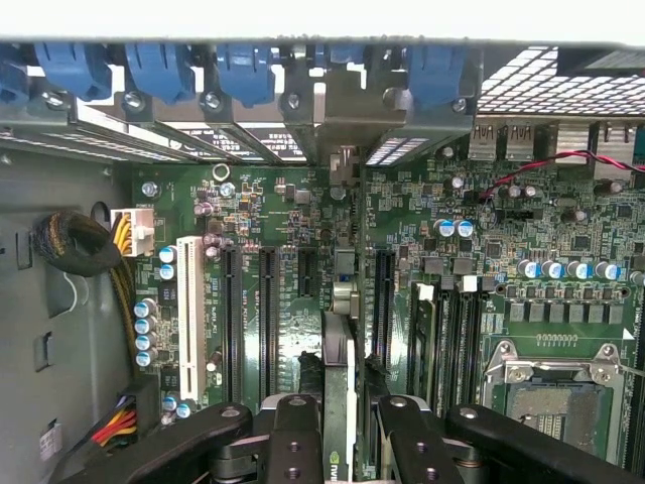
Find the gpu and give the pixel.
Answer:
(340, 348)

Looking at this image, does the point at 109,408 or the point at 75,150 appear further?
the point at 109,408

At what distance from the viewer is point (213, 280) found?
0.214 meters

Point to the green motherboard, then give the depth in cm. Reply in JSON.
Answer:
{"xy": [293, 216], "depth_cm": 21.0}

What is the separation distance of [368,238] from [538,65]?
0.116 m

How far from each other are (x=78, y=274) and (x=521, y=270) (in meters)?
0.209

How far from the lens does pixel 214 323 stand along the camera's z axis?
0.217 m

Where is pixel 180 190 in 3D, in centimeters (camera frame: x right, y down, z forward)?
(-7.5, -3.0, 21.0)

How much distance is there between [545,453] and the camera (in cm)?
8.1

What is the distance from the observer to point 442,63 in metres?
0.082

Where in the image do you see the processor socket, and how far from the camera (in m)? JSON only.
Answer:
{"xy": [559, 398], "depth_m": 0.215}

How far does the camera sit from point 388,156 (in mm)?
161

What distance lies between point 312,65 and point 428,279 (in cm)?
14.3

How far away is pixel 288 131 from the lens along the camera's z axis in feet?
0.382

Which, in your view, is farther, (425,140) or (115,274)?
(115,274)

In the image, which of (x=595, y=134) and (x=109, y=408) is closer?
(x=595, y=134)

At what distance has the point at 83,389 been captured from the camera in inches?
7.27

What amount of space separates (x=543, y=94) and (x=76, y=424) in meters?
0.238

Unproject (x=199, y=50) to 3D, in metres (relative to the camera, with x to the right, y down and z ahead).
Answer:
(-0.029, -0.046, 0.093)

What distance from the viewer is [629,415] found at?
21.8cm
